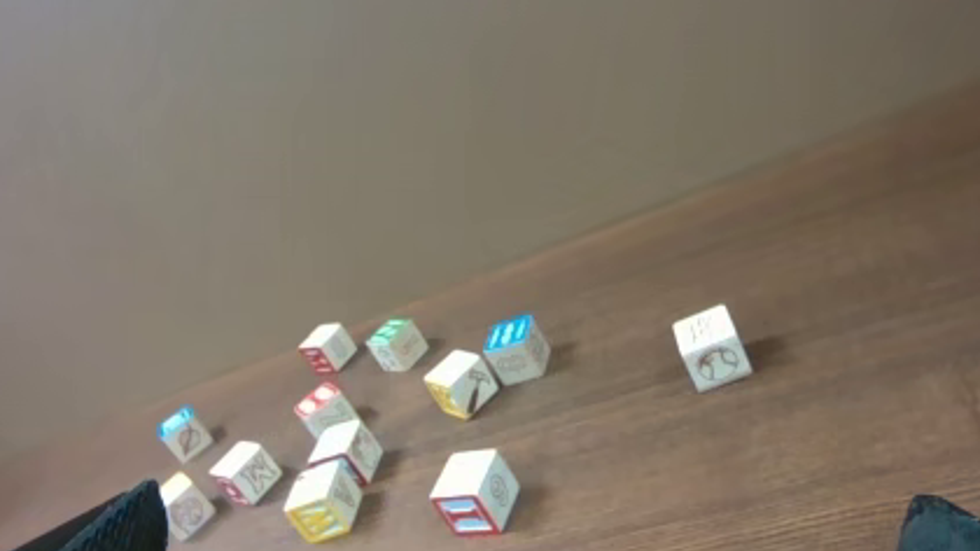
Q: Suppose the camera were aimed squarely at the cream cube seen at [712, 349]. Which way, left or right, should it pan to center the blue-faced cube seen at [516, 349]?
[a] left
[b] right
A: a
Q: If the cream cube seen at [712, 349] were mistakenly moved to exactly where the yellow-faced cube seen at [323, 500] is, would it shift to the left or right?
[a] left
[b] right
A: a
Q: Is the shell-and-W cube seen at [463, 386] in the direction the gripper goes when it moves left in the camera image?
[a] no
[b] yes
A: b
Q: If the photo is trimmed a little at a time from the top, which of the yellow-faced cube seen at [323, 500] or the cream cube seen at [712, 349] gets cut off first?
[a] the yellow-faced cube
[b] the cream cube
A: b
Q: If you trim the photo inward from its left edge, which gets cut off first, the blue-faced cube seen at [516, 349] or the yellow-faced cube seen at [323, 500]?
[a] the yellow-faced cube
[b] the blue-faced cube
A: a
